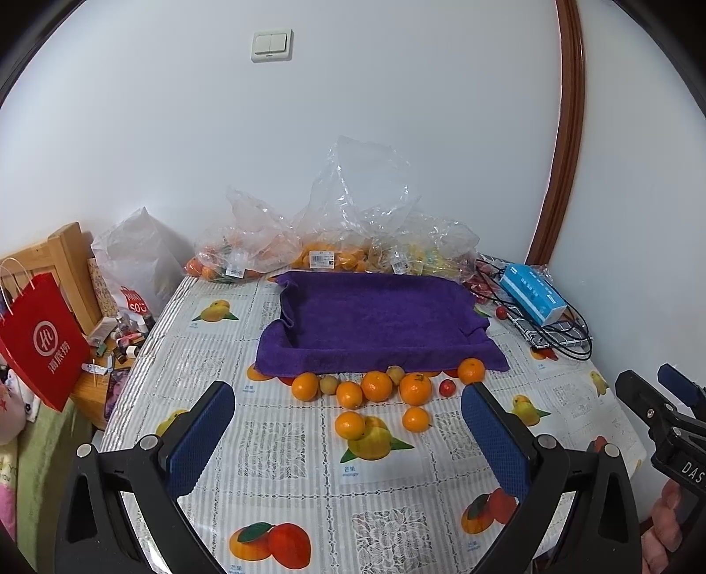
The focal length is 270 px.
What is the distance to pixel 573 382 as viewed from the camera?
1.204 feet

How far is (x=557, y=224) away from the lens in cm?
60.4

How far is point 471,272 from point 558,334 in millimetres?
253

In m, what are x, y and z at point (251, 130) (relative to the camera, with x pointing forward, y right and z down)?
(0.488, -0.218, -0.397)

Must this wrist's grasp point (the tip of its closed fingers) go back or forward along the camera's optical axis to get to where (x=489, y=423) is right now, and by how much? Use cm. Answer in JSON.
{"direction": "back", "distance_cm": 4.8}

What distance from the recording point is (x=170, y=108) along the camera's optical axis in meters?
0.407

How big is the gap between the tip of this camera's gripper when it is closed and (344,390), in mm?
204

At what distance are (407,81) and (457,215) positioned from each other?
371mm

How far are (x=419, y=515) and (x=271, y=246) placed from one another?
47.5 cm

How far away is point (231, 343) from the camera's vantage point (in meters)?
0.396

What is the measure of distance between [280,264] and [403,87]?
48.4 cm

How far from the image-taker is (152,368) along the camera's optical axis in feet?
1.078

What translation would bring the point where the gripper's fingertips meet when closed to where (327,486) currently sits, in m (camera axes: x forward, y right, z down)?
(0.111, -0.022, 0.156)

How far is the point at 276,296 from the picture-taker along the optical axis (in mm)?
501

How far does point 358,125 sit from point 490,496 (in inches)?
27.57

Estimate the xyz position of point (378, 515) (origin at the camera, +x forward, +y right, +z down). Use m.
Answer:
(0.218, 0.031, 0.216)

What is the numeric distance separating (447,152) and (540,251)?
429 millimetres

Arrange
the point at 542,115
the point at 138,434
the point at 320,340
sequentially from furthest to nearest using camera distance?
the point at 542,115, the point at 320,340, the point at 138,434

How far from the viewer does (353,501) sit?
23.0 cm

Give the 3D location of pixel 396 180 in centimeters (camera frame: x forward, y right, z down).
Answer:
(47.7, 9.3, -24.2)

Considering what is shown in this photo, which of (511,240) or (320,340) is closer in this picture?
(320,340)

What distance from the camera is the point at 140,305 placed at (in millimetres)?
531

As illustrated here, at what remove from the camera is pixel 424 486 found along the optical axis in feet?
0.801

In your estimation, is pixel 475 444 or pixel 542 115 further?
pixel 542 115

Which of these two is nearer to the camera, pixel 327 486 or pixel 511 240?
pixel 327 486

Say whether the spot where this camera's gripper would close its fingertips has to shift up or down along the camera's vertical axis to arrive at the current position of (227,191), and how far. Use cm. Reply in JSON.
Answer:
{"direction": "up", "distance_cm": 23.3}

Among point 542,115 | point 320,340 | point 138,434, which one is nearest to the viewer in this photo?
point 138,434
